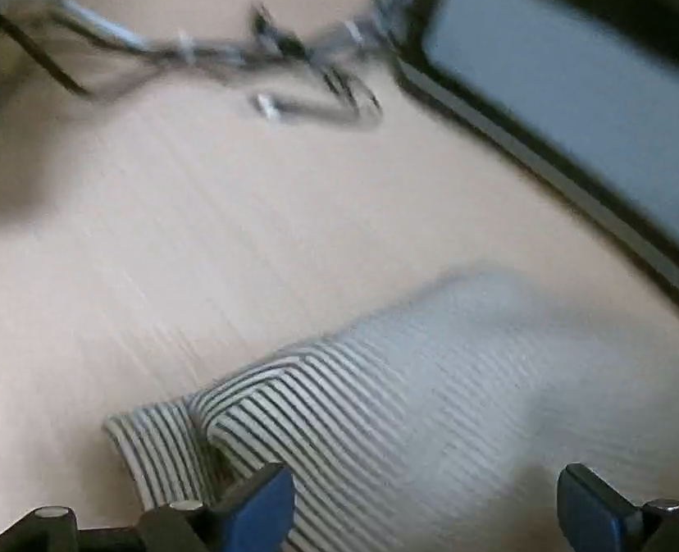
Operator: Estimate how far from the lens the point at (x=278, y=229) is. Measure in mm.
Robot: 341
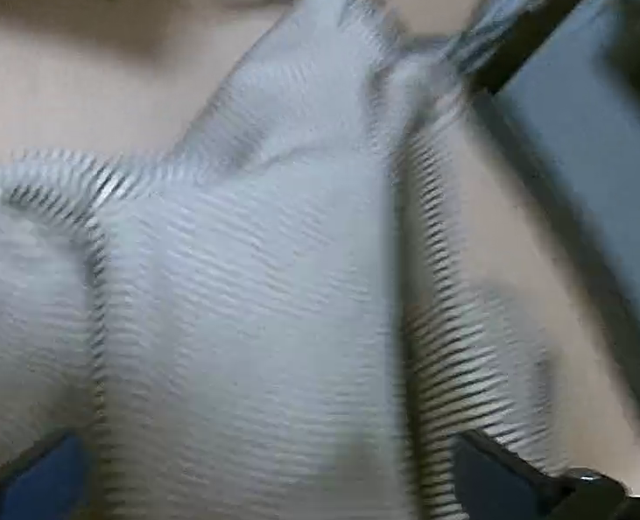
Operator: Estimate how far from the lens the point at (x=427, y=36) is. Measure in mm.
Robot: 483
